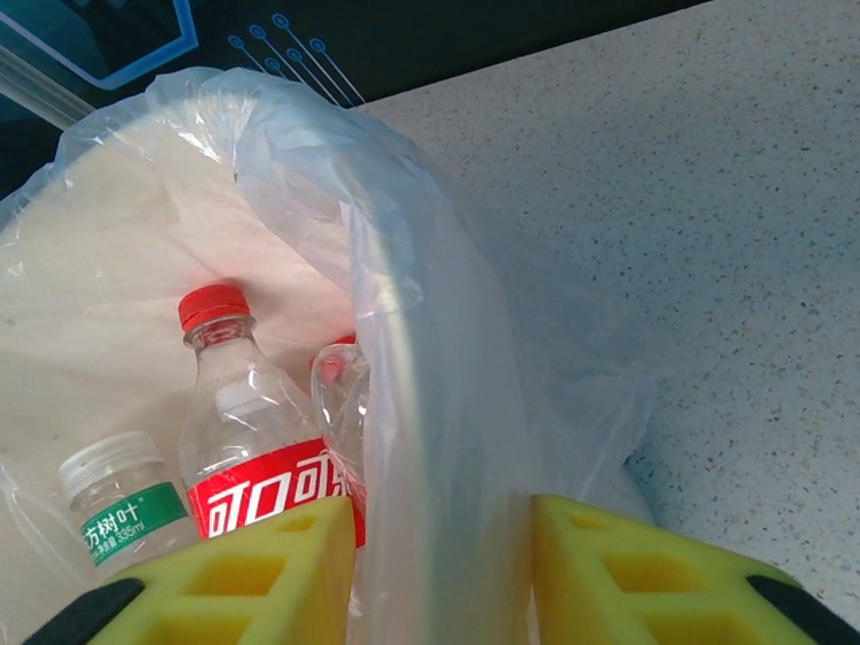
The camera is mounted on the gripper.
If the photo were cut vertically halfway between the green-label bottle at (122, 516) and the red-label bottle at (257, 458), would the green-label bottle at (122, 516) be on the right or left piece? left
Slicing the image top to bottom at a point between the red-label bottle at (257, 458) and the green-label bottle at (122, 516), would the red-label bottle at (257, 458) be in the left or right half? right
